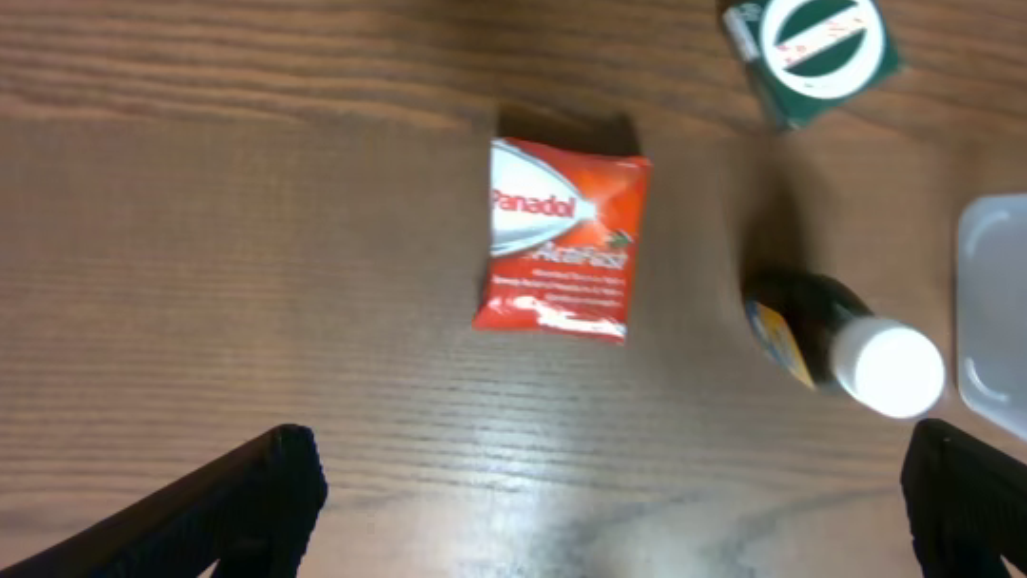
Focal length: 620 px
If the red packet at (565, 194) were in the middle of the frame, which direction, right or left, would the camera turn to put the white cap at (887, 362) there instead?
A) left
B) right
B)
If a lid made to fit the white cap at (887, 362) were put over the red packet at (565, 194), would it be too small?
A) yes
B) no
A)
Is it wrong to say that the red packet at (565, 194) sits left of the white cap at (887, 362) from the camera's point of view?
A) yes
B) no
B)
Placing a thin print of this photo face down on a lightbox and looking down through the paper, which side would the small green box at (807, 29) appear on: left or right?
A) right
B) left
B)
If the length of the white cap at (887, 362) is found by multiplying the length of the small green box at (807, 29) by some factor, would a factor smaller than 1 be wrong?
A) no
B) yes
A)
